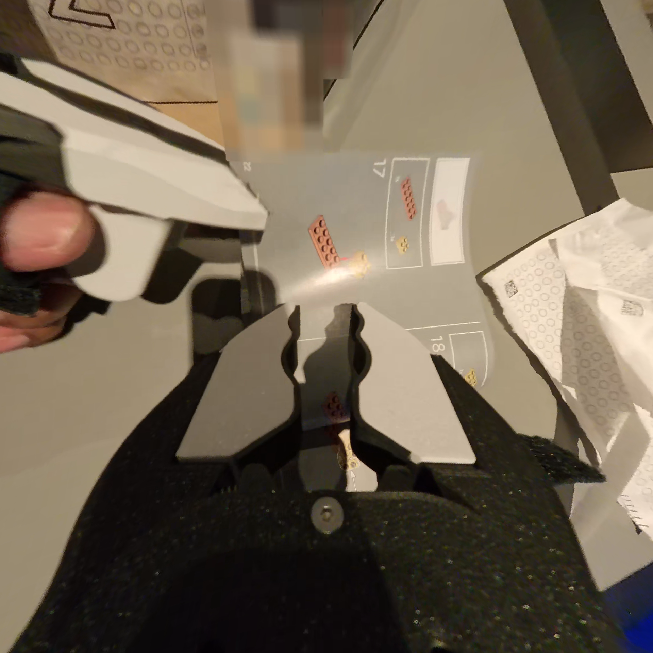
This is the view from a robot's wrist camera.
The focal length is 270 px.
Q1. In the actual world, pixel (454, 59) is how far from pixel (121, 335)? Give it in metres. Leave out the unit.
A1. 0.346

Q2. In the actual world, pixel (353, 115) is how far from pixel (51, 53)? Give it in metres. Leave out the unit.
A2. 0.186

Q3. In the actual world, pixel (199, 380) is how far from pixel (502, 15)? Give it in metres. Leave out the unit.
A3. 0.419

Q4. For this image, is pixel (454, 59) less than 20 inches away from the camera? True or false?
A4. true

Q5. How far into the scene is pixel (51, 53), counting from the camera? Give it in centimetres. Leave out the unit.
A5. 15.4

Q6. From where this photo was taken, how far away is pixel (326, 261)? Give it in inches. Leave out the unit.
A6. 6.8

